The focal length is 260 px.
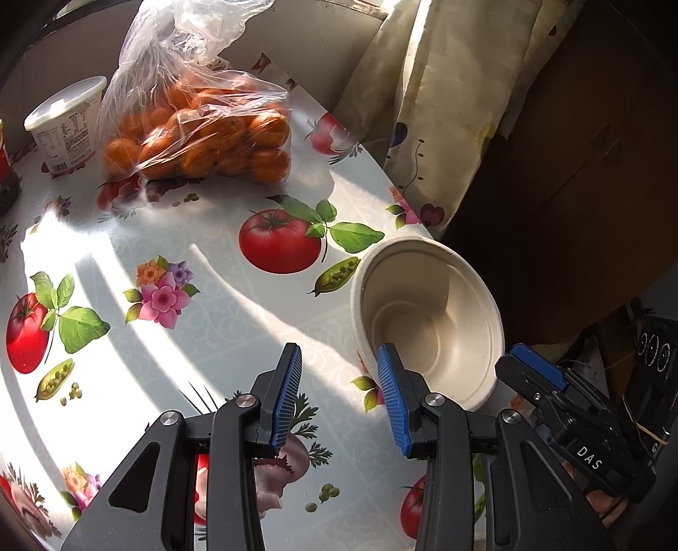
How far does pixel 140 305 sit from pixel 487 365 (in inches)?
10.03

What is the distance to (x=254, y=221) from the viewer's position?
0.689ft

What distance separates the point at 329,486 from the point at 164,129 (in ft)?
1.021

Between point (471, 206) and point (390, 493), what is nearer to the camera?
point (390, 493)

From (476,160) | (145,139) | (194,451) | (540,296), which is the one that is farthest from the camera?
(540,296)

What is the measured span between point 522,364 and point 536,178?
73.7 cm

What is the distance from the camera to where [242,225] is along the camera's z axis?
0.203 meters

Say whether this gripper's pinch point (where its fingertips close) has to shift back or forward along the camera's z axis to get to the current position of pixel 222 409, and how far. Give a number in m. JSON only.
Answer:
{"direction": "back", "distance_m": 0.058}

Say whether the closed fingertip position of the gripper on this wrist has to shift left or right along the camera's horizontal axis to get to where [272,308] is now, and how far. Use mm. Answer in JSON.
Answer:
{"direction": "left", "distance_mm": 45}

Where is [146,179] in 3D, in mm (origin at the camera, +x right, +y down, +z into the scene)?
(-187, -104, 190)

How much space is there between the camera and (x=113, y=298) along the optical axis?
0.136 m

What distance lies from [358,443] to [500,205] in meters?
0.813

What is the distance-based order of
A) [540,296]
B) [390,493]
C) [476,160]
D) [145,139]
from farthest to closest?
[540,296], [476,160], [145,139], [390,493]

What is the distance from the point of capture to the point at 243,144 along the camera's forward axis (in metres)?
0.198

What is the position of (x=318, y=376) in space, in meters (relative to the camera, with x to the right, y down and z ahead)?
(-0.013, 0.061, 0.168)

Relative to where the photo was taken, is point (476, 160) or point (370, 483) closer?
point (370, 483)

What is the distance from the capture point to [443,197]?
390mm

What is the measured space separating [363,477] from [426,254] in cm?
17.0

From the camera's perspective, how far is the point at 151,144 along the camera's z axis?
6.51 inches

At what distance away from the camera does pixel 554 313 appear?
628 millimetres

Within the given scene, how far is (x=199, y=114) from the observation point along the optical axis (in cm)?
17.0

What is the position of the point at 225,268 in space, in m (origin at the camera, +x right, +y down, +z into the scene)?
(-0.083, -0.012, 0.181)

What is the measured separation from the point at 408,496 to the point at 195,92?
38.7 cm

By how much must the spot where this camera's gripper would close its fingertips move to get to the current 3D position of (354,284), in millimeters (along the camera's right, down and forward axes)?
(10, -35, 18)

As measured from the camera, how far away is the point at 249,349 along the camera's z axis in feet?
0.526

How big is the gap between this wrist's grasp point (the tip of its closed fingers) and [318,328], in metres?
0.056

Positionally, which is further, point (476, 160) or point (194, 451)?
point (476, 160)
